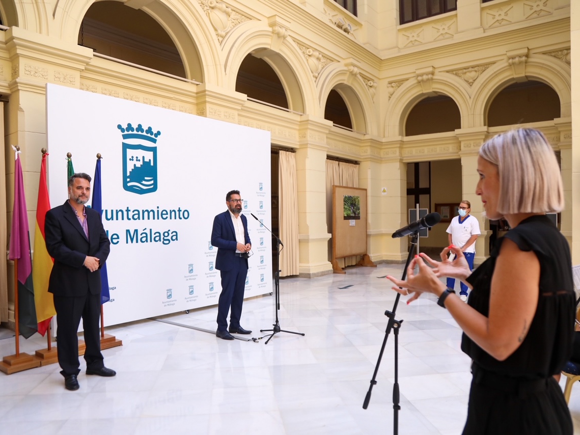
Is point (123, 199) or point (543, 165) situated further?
point (123, 199)

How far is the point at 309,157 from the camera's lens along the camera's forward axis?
876 cm

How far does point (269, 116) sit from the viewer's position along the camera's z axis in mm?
7896

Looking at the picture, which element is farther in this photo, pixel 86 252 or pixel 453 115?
pixel 453 115

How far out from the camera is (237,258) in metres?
4.66

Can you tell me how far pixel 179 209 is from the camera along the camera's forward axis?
5.41m

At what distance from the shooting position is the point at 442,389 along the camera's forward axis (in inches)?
127

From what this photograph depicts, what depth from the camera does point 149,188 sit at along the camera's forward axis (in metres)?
5.06

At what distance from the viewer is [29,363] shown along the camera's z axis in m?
3.66

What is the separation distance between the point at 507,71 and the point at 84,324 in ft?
34.6

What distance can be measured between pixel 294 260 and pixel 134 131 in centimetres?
467

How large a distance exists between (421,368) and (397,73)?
9.37 m

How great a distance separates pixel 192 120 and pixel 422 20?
8.21m

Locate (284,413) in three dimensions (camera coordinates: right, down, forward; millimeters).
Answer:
(-37, 1391, 2840)

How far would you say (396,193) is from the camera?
11.3 m

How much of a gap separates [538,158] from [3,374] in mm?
4353

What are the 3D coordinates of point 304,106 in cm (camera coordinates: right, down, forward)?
(31, -244, 876)

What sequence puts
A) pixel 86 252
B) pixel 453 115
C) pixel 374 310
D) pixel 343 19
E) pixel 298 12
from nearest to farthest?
pixel 86 252 → pixel 374 310 → pixel 298 12 → pixel 343 19 → pixel 453 115

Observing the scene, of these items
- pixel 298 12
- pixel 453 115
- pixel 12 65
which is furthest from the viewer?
pixel 453 115

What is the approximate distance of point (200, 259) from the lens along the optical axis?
568cm

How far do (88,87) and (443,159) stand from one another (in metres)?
8.85

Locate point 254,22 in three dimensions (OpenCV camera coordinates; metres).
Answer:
(-0.67, -3.62, 7.42)

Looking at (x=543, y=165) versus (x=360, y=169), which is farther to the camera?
(x=360, y=169)
